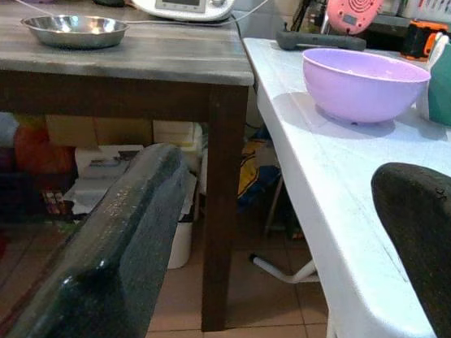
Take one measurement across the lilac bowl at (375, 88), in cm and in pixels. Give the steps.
Actual size ≈ 12.0 cm
Endpoints: (305, 80), (419, 93)
Size in pixels = √((419 - 305)² + (93 - 80)²) = 115 px
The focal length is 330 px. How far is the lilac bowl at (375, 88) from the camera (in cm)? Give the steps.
Distance from the camera = focal length × actual size / size in pixels = 330 × 12.0 / 115 = 34.4 cm
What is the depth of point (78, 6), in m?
0.895
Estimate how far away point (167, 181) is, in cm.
8.1
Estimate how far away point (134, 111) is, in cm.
53.3
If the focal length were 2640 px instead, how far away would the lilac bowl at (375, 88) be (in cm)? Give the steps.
Distance from the camera = focal length × actual size / size in pixels = 2640 × 12.0 / 115 = 275.5 cm
